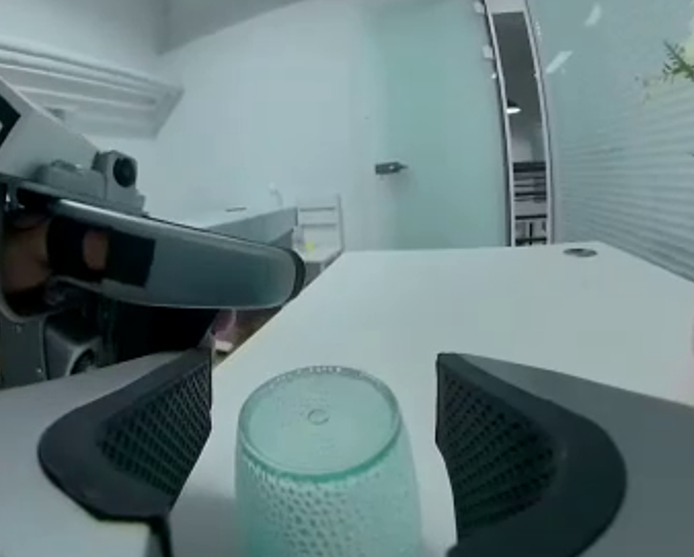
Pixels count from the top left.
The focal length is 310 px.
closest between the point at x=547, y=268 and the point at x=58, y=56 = point at x=547, y=268
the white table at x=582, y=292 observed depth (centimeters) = 40.4
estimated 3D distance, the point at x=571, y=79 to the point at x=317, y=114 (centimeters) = 181.7
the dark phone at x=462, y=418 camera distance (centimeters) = Dark phone not found.
